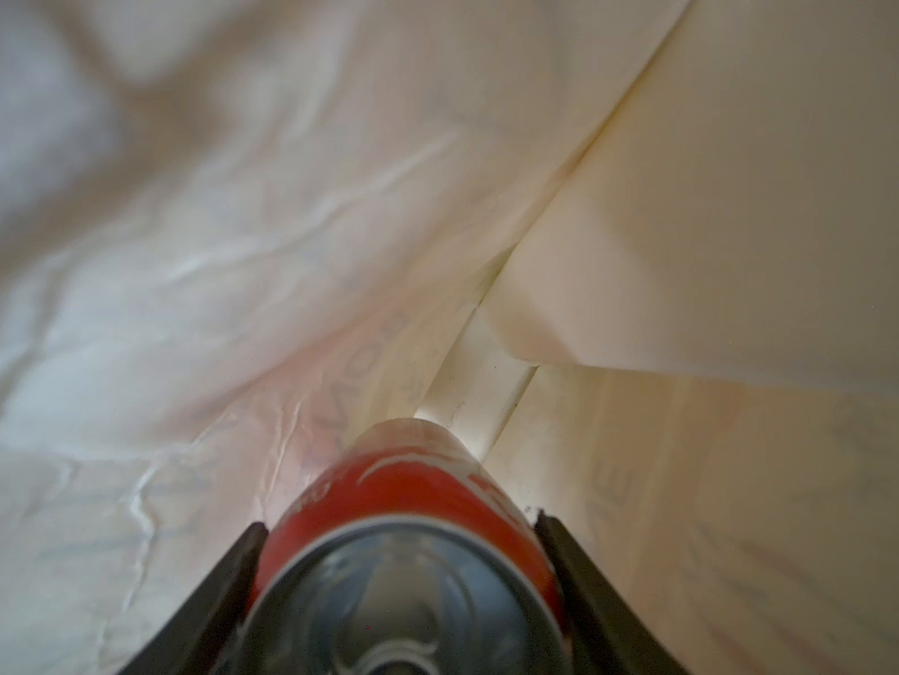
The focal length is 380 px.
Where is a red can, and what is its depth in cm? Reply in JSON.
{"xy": [408, 580], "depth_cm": 6.2}
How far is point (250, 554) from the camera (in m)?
0.082
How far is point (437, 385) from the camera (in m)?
0.266
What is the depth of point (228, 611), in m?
0.072
